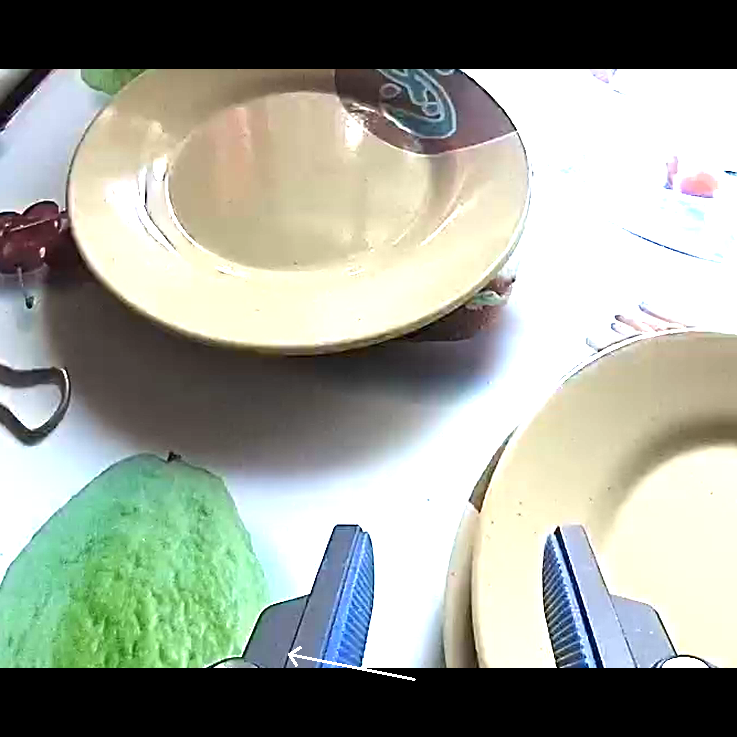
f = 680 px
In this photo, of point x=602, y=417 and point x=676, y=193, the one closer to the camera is point x=602, y=417.
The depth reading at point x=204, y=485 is 16.8 cm.
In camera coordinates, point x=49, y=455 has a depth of 16.8 cm.
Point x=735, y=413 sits 16.9 cm from the camera.
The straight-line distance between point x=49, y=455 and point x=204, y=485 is 4.5 cm.
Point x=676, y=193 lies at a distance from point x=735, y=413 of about 11.2 cm.
